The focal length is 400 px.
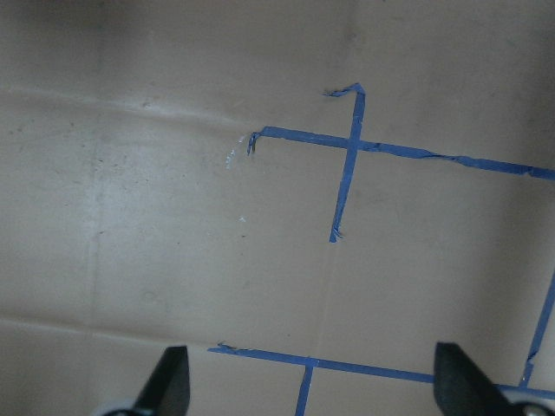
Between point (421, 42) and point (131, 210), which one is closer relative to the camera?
point (421, 42)

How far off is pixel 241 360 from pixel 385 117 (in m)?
0.300

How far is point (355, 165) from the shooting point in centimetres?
40.3

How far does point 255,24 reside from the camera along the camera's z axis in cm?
37.9

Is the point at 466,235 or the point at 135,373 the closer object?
the point at 466,235

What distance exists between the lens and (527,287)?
0.425 metres

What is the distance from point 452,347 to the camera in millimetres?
137

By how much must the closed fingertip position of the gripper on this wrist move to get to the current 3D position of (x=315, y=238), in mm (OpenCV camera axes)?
(25, -26, 258)

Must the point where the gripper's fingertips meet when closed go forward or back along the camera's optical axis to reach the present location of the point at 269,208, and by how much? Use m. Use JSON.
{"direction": "forward", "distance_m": 0.252}

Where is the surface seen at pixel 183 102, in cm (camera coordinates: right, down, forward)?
(-9.4, -10.3, 39.4)

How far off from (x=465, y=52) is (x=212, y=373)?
1.385 feet

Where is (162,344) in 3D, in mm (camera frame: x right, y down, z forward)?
(-128, 150, 444)

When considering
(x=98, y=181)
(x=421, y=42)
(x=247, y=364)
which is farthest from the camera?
(x=247, y=364)

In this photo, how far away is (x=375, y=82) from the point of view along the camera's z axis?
387mm

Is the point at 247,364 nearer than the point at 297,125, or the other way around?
the point at 297,125

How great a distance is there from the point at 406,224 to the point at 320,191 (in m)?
0.095

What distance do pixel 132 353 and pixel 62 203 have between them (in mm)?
179

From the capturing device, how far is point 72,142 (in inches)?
15.86

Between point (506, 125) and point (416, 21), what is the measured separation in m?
0.133

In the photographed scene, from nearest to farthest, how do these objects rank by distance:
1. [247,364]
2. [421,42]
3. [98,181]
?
[421,42], [98,181], [247,364]

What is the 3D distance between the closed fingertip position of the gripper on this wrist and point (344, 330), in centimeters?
29.3

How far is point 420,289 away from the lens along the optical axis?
1.401 feet

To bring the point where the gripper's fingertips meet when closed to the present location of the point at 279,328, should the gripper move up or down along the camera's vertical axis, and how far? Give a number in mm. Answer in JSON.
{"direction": "down", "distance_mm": 73}

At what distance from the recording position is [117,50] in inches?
15.17

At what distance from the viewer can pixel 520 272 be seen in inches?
16.60

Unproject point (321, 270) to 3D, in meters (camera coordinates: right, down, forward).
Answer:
(0.044, 0.066, 0.424)

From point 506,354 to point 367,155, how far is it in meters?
0.271
